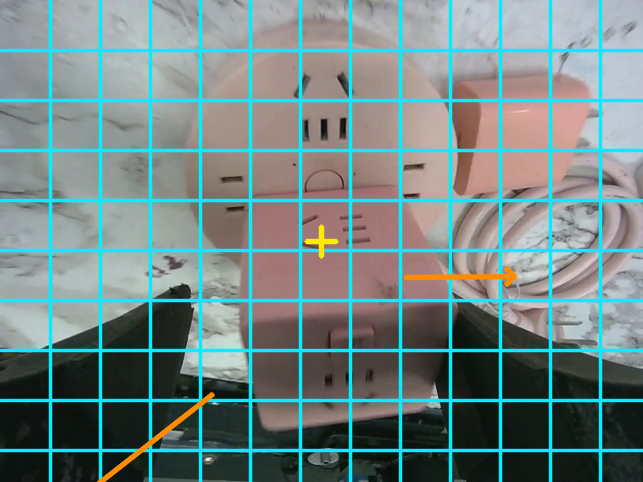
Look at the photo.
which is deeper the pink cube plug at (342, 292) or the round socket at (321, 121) My answer is the round socket.
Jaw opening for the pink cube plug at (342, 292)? I'd estimate 5.7cm.
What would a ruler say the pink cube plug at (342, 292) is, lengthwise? My estimate is 8.0cm.
